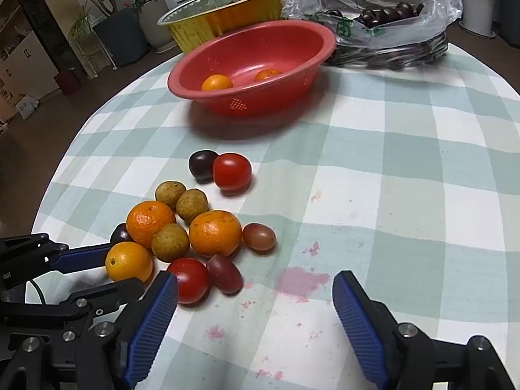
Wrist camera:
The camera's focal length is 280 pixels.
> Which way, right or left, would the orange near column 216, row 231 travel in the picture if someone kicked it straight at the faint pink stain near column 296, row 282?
right
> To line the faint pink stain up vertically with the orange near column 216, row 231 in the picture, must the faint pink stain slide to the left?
yes
